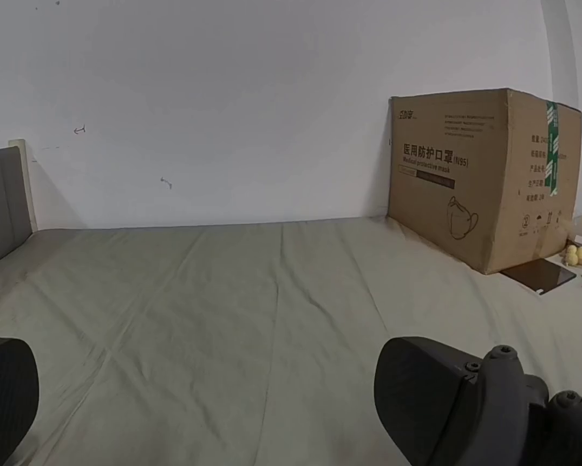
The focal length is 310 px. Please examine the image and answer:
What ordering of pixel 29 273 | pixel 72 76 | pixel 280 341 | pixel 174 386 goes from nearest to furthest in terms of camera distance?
pixel 174 386
pixel 280 341
pixel 29 273
pixel 72 76

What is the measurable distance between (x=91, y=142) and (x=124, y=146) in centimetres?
13.9

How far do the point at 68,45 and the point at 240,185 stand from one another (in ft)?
2.90

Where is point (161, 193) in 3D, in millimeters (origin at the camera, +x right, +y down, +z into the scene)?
(-487, -146, 1077)

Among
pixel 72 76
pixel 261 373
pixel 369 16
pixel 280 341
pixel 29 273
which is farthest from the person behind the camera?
pixel 369 16

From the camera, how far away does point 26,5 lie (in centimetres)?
64.6

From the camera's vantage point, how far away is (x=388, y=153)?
127.4 cm

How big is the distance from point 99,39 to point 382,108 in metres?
1.16

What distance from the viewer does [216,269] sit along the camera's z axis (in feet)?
2.62

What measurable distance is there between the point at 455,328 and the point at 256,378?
0.41 metres

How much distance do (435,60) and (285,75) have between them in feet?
2.41

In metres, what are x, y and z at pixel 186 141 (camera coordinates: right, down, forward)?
(-0.375, -0.336, 1.039)

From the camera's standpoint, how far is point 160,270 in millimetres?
765

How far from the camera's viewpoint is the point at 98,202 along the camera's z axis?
1.02 metres

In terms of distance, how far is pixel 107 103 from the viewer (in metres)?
0.91

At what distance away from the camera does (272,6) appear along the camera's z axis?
0.94 metres

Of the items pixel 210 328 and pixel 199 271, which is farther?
pixel 199 271

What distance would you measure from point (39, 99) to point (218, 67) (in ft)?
2.39

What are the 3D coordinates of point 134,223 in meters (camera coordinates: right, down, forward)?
(-0.605, -0.027, 1.088)

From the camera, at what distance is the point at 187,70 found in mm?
951

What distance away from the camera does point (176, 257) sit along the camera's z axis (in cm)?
85.2

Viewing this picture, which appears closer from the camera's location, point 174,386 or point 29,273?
point 174,386
